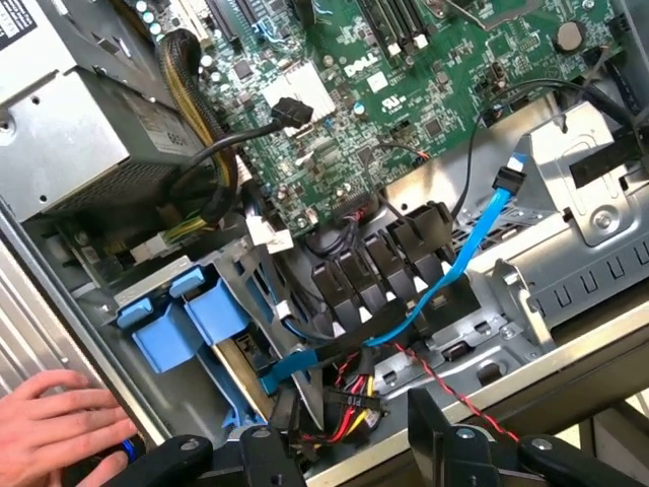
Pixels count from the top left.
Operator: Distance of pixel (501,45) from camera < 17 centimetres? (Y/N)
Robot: N
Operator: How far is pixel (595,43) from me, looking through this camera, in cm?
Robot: 31.6 centimetres
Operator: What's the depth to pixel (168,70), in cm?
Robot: 23.5 centimetres
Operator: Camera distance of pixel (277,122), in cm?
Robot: 25.5 centimetres
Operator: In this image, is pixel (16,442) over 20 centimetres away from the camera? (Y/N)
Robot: Y
